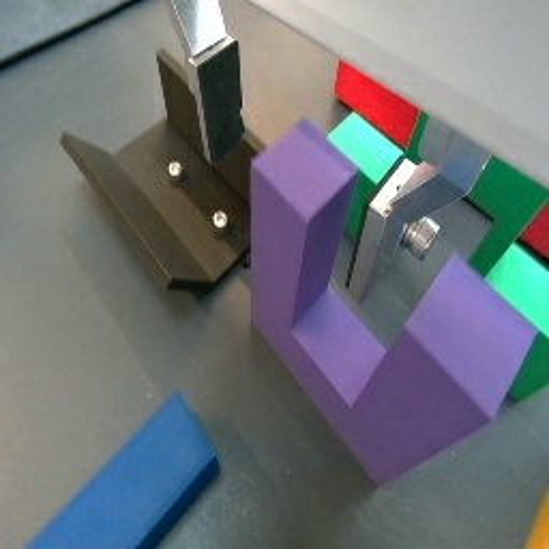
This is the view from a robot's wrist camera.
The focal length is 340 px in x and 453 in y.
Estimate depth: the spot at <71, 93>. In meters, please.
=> 0.295
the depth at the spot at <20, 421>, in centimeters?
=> 18.0
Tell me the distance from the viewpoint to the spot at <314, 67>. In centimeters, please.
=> 32.2
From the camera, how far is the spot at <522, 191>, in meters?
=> 0.142
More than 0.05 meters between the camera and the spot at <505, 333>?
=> yes
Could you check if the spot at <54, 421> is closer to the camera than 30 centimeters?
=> yes
